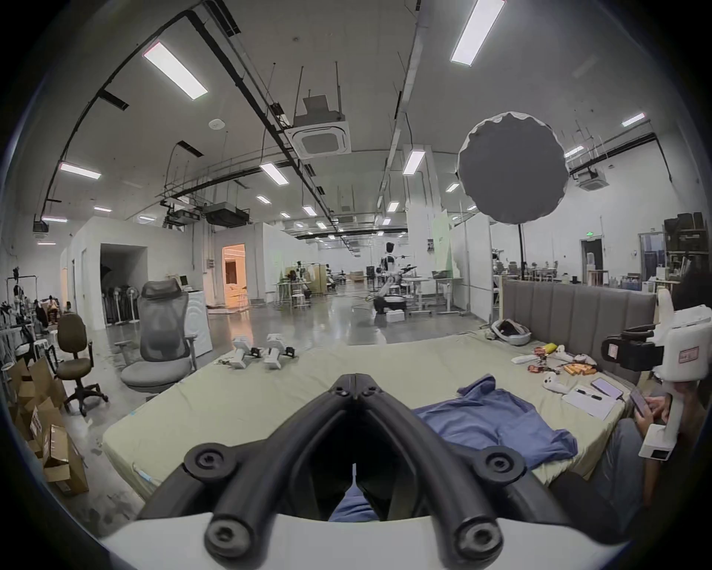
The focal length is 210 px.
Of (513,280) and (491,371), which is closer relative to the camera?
(491,371)

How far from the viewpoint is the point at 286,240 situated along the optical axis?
7.70 meters

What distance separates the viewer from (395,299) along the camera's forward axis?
4.42m

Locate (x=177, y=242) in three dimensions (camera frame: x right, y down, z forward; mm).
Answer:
(-6186, -1506, 5481)

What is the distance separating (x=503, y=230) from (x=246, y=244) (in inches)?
406.97

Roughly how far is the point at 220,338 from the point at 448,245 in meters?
4.68

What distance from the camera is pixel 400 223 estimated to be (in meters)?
7.86

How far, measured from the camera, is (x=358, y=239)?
25.548ft

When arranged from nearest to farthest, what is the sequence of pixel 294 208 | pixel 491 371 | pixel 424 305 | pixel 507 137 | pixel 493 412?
pixel 493 412
pixel 491 371
pixel 507 137
pixel 424 305
pixel 294 208

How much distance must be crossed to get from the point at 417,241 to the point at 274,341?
19.701ft

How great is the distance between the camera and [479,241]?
117.54 inches

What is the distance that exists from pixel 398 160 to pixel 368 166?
1211 millimetres

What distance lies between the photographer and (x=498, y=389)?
0.60m

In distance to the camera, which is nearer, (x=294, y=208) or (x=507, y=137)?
(x=507, y=137)

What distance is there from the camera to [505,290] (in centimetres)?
125.0

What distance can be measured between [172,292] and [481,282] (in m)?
3.97

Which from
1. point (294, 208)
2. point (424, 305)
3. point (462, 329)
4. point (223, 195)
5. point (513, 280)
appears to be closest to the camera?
point (513, 280)

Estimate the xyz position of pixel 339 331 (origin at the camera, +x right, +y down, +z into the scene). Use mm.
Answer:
(-283, 765, 3507)

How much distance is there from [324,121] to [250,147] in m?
3.84

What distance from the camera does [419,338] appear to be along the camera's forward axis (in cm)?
274.7

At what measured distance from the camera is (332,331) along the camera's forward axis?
3.54 metres

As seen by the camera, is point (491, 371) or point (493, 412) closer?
point (493, 412)

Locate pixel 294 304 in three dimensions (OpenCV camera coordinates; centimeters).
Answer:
(-183.9, 54.4, 615.0)
